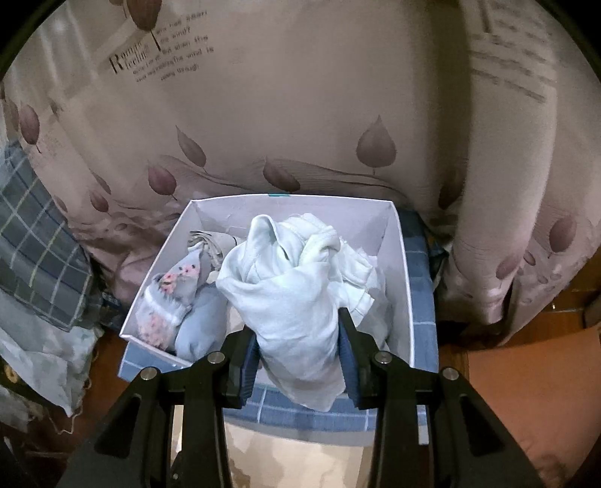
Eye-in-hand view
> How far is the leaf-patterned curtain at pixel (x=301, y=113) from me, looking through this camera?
It's roughly 26.6 centimetres from the lens.
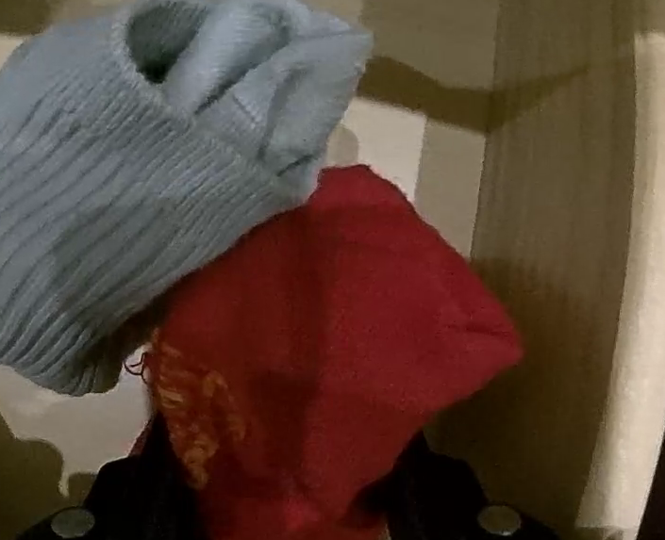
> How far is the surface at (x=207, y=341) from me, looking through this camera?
It's roughly 9.1 centimetres from the lens.
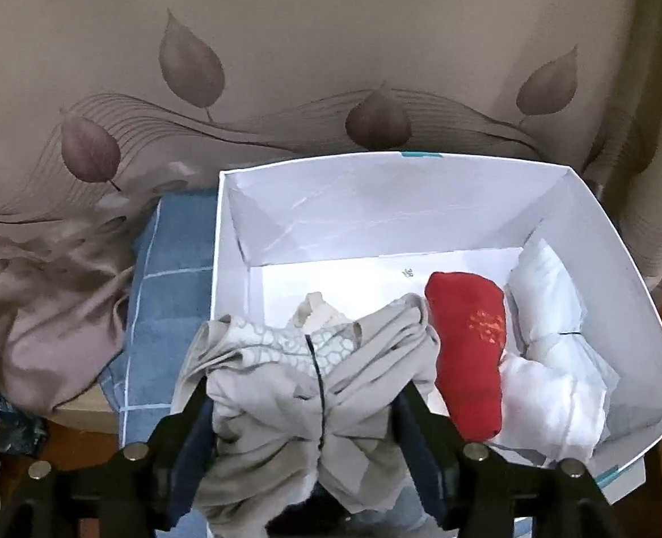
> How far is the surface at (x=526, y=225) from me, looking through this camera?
It's roughly 30.8 centimetres from the lens.
